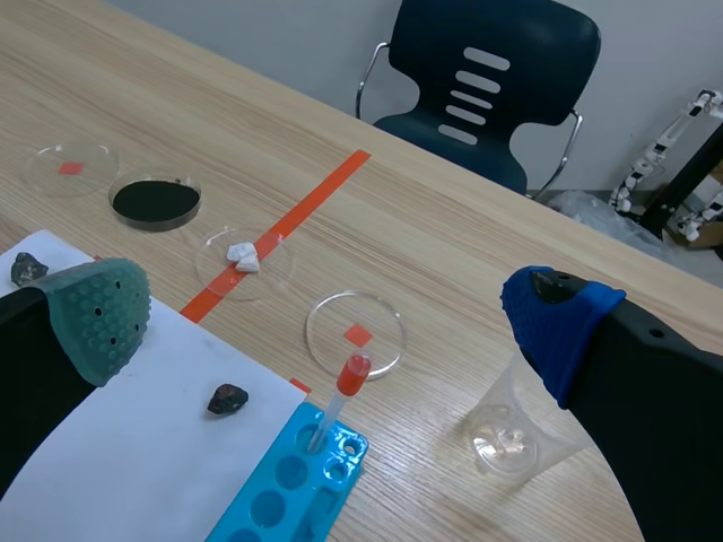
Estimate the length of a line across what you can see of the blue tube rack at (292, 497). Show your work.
Actual span ≈ 5.4 cm
Edges: (255, 469), (333, 521)
Span in the image = sqrt((333 - 255)^2 + (521 - 469)^2) = 94 px
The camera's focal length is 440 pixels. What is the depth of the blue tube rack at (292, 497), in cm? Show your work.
Depth = focal length * actual span / span in the image = 440 * 5.4 / 94 = 25.3 cm
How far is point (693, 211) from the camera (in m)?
1.705
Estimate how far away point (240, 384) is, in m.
0.350
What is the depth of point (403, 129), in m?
1.164
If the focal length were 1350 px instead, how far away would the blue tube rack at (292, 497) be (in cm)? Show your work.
Depth = focal length * actual span / span in the image = 1350 * 5.4 / 94 = 77.6 cm
